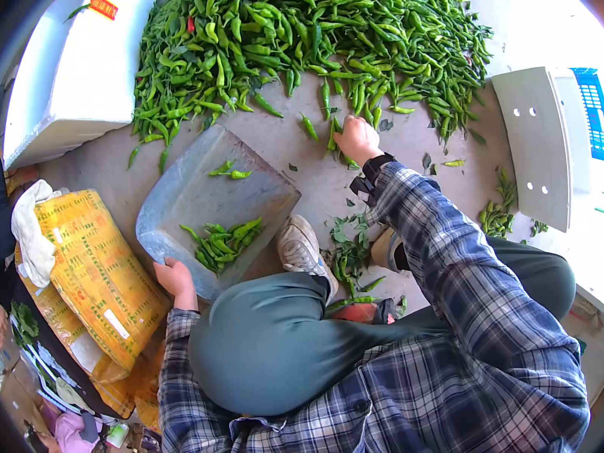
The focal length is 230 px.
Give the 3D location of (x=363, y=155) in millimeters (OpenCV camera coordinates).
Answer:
(105, -124, 378)

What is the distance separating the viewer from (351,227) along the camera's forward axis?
1.879 ft

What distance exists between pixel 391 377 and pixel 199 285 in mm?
454

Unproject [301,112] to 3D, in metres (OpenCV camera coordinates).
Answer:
(-0.005, -0.257, 0.478)

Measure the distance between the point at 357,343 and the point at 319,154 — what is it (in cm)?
40.7

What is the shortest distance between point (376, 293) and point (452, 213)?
443mm

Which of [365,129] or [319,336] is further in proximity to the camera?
[365,129]

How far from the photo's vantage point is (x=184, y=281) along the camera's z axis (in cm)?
41.5

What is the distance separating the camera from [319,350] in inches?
7.95

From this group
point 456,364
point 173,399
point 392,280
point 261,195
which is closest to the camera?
point 456,364

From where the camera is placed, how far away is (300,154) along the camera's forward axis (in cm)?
51.8

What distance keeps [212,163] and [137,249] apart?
351 mm

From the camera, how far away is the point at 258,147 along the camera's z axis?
510mm

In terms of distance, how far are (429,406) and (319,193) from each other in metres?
0.481

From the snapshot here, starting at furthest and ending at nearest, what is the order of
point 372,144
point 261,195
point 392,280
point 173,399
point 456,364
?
point 392,280
point 261,195
point 372,144
point 173,399
point 456,364

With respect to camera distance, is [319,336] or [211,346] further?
[319,336]

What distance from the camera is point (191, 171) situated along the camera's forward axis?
49.5cm

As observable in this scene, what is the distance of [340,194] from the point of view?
550mm

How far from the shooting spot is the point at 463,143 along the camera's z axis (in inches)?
20.80

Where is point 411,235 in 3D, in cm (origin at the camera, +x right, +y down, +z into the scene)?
(14.5, 1.1, 28.5)

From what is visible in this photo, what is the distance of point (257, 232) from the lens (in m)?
0.557

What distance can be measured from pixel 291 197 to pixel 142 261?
0.481 m

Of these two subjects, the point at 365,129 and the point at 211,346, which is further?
the point at 365,129
